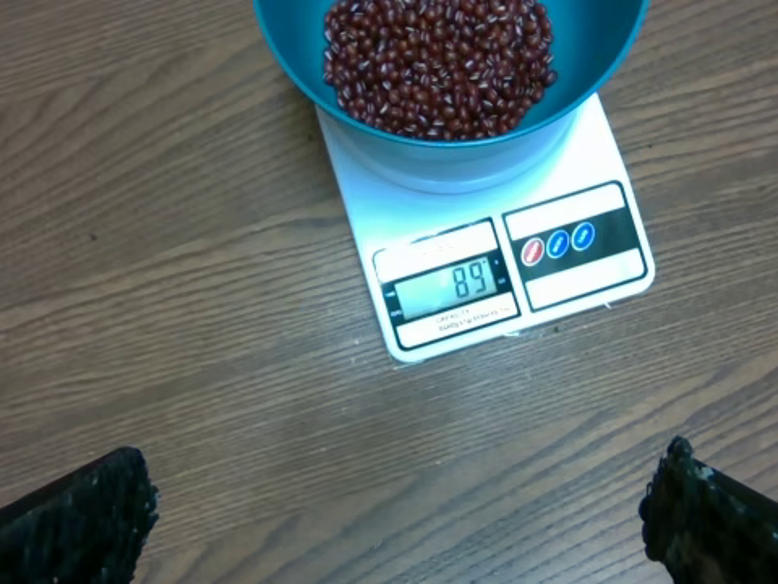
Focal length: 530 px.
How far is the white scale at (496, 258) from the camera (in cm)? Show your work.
Real size: about 15.2 cm
Opposite edges: (355, 240), (622, 158)
Size in the image = sqrt((622 - 355)^2 + (240 - 158)^2) = 279 px
Depth = focal length * real size / size in the image = 530 * 15.2 / 279 = 28.9 cm
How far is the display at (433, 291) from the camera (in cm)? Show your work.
Real size: about 5.1 cm
Opposite edges: (401, 302), (492, 273)
Size in the image = sqrt((492 - 401)^2 + (302 - 273)^2) = 96 px
Depth = focal length * real size / size in the image = 530 * 5.1 / 96 = 28.2 cm
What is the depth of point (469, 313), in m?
0.282
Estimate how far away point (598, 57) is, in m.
0.237
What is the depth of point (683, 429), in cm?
28.8
